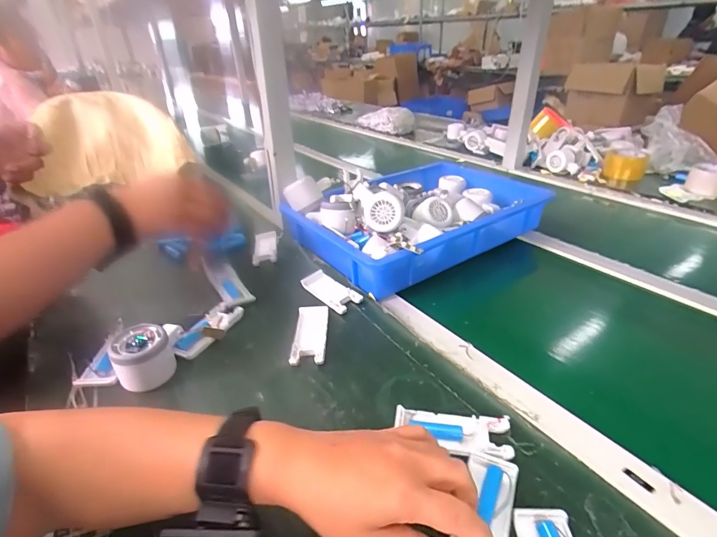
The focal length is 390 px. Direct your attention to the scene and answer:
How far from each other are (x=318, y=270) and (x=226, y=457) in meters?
0.375

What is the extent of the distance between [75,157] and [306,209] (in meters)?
0.655

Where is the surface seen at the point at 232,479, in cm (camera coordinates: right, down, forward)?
(-8.1, 13.5, 24.9)

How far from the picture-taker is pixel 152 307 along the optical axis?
1.902ft

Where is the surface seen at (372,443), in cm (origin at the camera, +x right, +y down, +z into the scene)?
(1.0, 12.5, 27.8)

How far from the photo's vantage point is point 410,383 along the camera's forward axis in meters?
0.435

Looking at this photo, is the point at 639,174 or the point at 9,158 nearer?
the point at 9,158

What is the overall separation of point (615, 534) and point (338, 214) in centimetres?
50.1

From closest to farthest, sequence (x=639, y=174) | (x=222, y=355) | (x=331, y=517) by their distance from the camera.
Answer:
1. (x=331, y=517)
2. (x=222, y=355)
3. (x=639, y=174)

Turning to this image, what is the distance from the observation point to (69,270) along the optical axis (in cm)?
50.8

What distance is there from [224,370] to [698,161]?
3.810ft

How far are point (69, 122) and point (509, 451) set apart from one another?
45.56 inches

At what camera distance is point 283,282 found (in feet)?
1.977

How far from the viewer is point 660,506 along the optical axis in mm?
314

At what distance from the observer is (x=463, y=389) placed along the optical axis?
1.385 feet

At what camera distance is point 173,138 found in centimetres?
99.1

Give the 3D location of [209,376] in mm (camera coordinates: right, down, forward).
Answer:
(-173, 126, 453)

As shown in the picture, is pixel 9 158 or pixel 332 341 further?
pixel 9 158

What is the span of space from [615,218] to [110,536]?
3.587ft

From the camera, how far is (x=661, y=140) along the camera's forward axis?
1005 mm

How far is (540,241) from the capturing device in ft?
2.370

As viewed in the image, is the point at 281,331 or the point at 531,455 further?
the point at 281,331

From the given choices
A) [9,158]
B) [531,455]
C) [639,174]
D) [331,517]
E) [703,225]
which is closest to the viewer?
[331,517]
